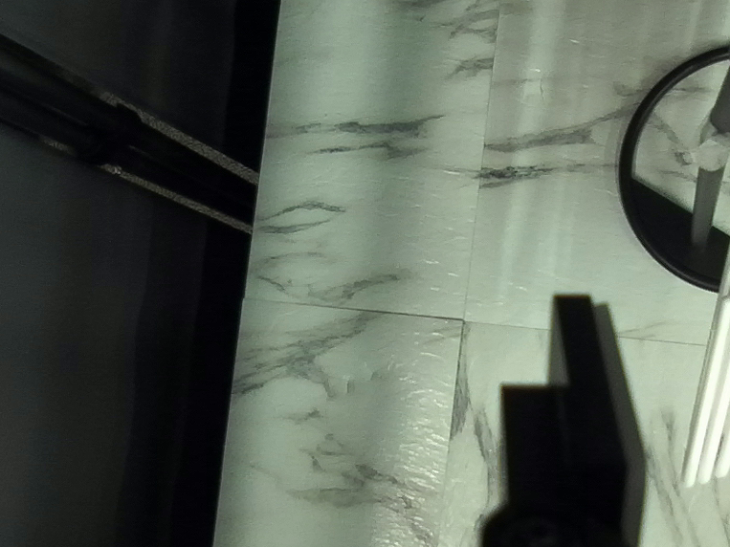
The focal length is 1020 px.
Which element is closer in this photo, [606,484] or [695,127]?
[606,484]

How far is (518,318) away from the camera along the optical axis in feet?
2.228

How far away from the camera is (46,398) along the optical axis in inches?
28.36

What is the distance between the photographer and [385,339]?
0.702 metres

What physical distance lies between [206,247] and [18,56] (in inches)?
11.60

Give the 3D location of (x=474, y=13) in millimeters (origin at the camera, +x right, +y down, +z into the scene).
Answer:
(75, -174, 720)

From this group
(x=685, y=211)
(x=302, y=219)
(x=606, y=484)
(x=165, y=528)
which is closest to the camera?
(x=606, y=484)

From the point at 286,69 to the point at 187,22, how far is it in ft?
0.460

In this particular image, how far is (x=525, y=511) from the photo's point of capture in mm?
109

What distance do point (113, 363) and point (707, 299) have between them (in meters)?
0.431

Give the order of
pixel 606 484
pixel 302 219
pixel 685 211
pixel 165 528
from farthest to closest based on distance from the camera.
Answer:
pixel 165 528, pixel 302 219, pixel 685 211, pixel 606 484

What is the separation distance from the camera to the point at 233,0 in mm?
923

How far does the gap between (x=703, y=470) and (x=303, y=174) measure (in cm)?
39.2

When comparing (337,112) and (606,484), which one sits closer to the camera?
(606,484)

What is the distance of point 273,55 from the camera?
765 mm

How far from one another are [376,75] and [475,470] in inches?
10.89

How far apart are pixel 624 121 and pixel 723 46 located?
0.078 m

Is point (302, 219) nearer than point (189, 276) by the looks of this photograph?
Yes

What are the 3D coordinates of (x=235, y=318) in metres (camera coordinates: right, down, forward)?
(-0.092, 0.034, 0.768)

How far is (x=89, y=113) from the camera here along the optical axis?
0.735m

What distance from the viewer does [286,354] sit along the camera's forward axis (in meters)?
0.720

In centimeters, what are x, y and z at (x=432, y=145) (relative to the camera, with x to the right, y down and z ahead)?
(4.7, -8.5, 71.4)

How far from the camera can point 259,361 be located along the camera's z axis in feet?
2.377
